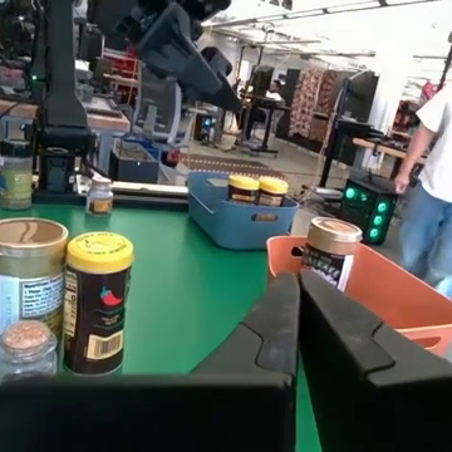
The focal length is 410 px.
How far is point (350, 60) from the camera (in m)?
5.029
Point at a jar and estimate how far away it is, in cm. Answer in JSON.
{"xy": [24, 347], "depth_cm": 26.8}
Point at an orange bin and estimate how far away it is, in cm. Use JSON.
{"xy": [418, 312], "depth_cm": 44.1}
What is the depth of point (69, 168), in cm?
69.3
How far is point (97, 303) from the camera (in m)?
0.306
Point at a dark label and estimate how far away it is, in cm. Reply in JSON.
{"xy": [97, 293], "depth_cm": 30.3}
